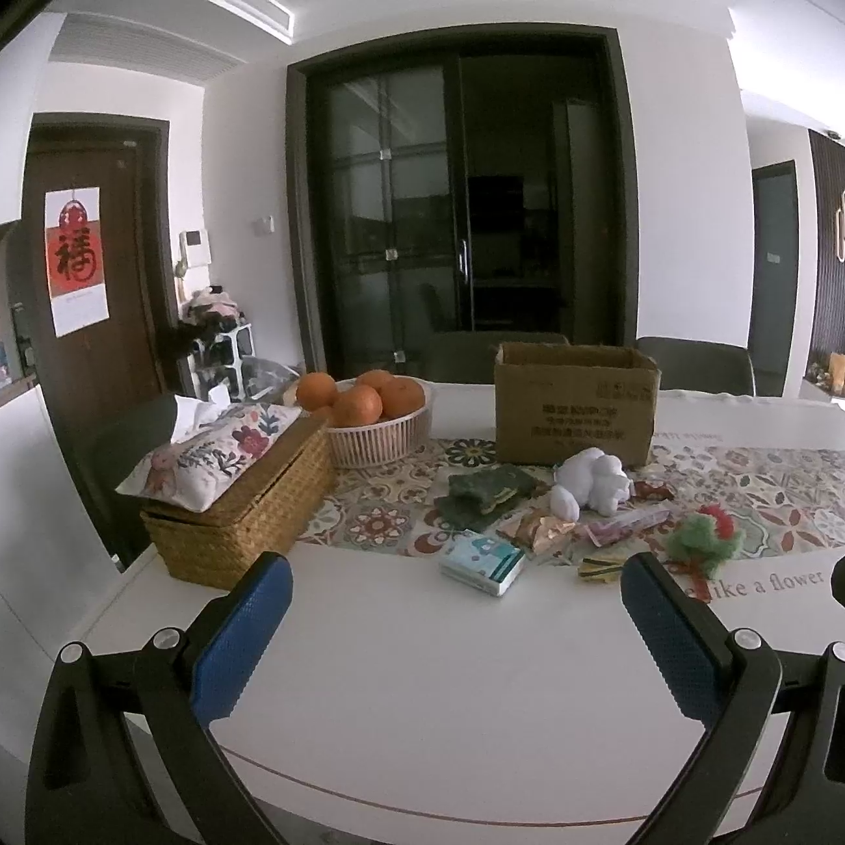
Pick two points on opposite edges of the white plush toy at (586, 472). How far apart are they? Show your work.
True size ≈ 7.2 cm
Edges: (583, 450), (591, 507)
Apparent size = √((591 - 583)² + (507 - 450)²) = 58 px
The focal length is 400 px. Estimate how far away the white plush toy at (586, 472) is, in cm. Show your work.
Distance = focal length · true size / apparent size = 400 · 7.2 / 58 = 49.7 cm
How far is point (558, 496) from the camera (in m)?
0.45
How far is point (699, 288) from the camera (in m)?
1.42
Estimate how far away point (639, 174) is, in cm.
125.3
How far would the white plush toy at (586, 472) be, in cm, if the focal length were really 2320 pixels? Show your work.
Distance = focal length · true size / apparent size = 2320 · 7.2 / 58 = 288.0 cm
